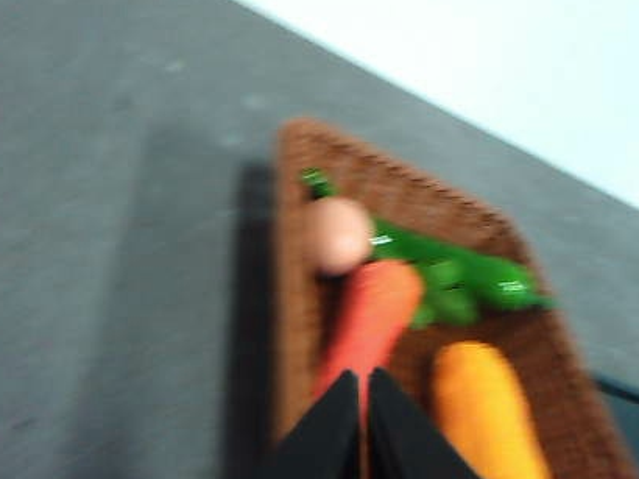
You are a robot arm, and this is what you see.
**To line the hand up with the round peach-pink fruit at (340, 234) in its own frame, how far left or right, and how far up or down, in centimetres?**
Aligning the claw with the round peach-pink fruit at (340, 234) in the end effector's frame takes 1.4 centimetres to the left and 7.7 centimetres down.

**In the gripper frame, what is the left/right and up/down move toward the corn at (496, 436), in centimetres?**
To line the gripper up with the corn at (496, 436) in its own frame, it should move 6.0 centimetres to the right and 14.0 centimetres down.

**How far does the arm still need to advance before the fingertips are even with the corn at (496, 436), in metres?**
The corn at (496, 436) lies ahead of the gripper tips, along the gripper axis, by 0.169 metres.

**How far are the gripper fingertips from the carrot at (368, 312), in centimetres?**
Distance from the claw tips to the carrot at (368, 312) is estimated at 23.8 centimetres.

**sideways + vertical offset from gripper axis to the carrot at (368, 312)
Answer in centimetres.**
In the end effector's frame, pointing the fingers straight at the carrot at (368, 312) calls for a shift of 0.1 centimetres to the right and 10.0 centimetres down.

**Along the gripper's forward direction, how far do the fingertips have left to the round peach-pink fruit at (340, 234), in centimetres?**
Along the tool axis, the round peach-pink fruit at (340, 234) sits beyond the tool tip by 26.5 centimetres.

